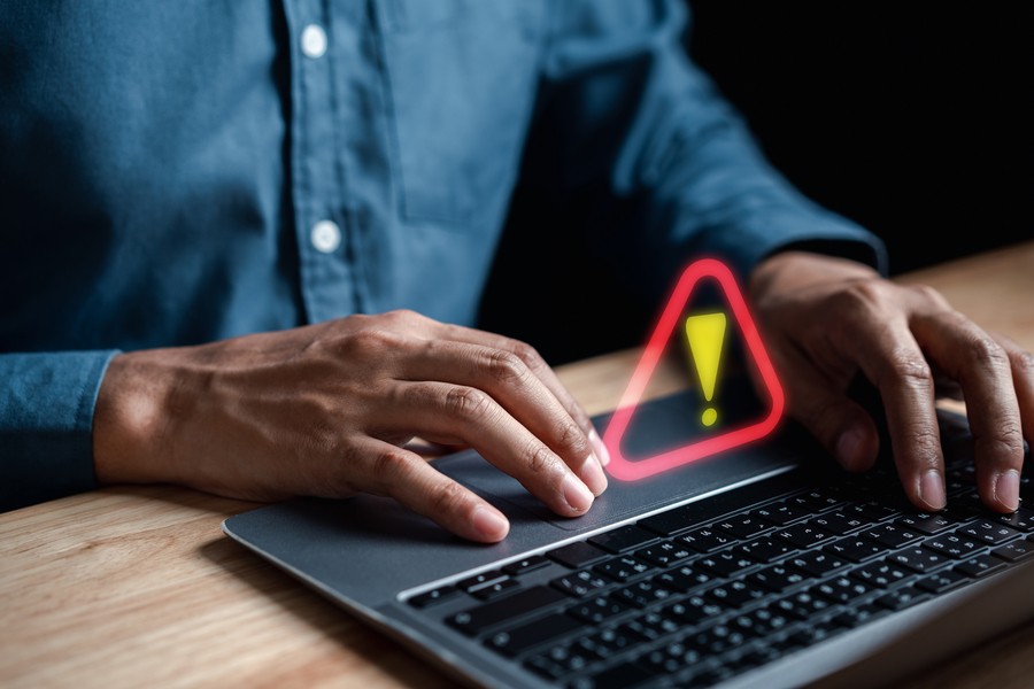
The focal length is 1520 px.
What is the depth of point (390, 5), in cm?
70.9
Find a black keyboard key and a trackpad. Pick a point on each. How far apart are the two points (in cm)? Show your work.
Black keyboard key: pixel (504, 609), depth ≈ 45.0 cm
Trackpad: pixel (632, 493), depth ≈ 52.9 cm
Gap in the image plane ≈ 5.1 cm
Depth gap = 52.9 - 45.0 = 7.9 cm
Straight-line distance = sqrt(gap in the image plane^2 + depth gap^2) = sqrt(5.1^2 + 7.9^2) = 9.4 cm
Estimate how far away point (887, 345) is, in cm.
57.2
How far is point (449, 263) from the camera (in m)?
0.781
